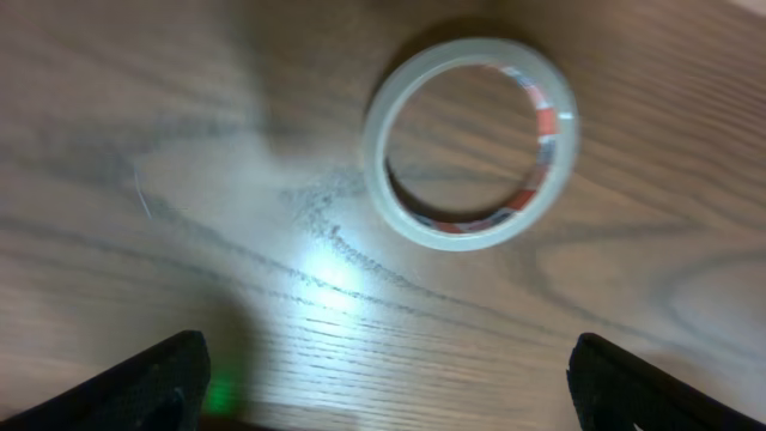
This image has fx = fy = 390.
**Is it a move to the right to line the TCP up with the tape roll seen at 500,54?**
yes

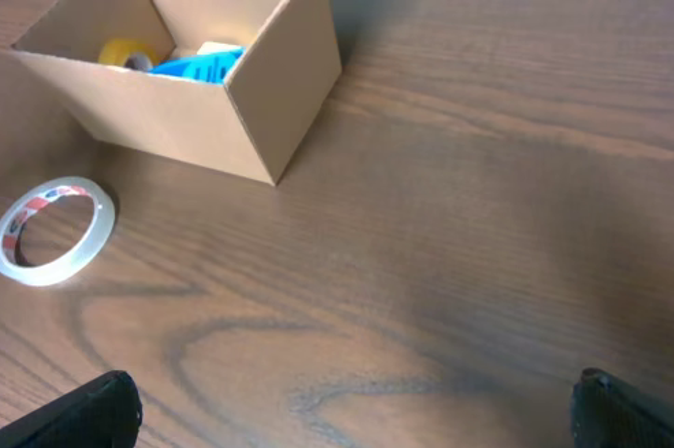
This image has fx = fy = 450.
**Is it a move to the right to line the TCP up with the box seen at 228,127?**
no

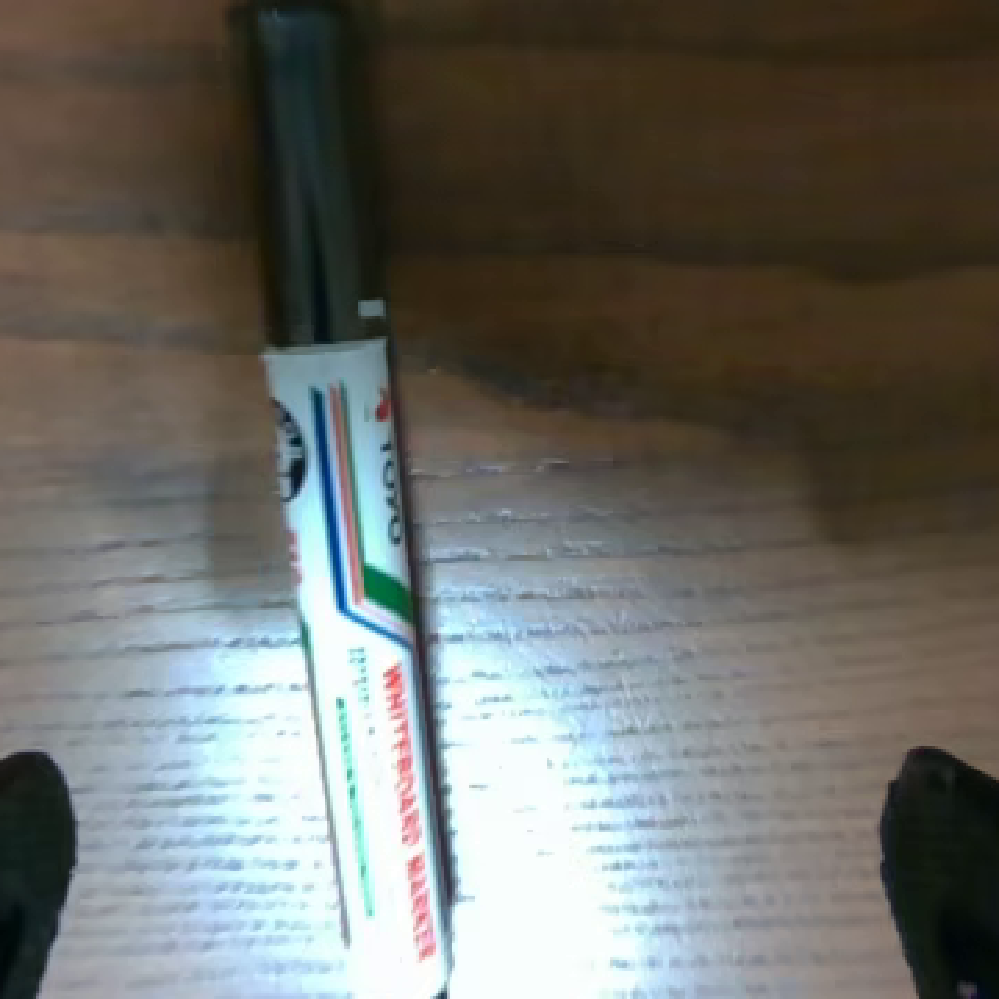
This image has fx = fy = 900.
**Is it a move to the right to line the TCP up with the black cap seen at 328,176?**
no

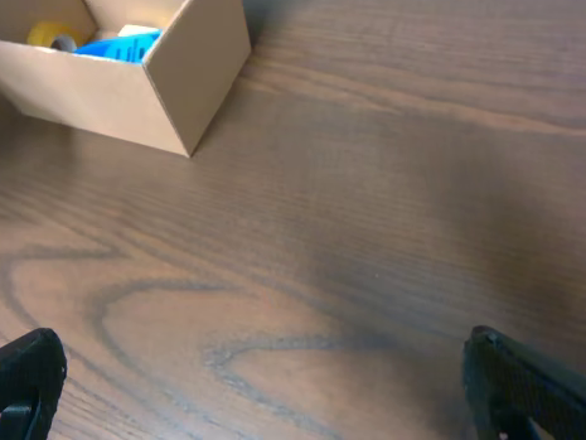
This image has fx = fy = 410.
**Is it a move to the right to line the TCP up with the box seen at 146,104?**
no

